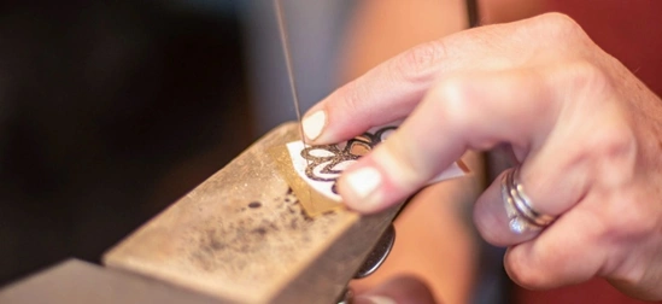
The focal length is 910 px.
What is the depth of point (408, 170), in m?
0.252
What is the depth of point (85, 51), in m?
0.304
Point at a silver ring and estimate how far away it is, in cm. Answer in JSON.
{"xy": [521, 206], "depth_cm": 26.8}
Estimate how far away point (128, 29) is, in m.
0.321
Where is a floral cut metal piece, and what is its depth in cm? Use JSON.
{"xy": [340, 156], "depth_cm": 27.9}
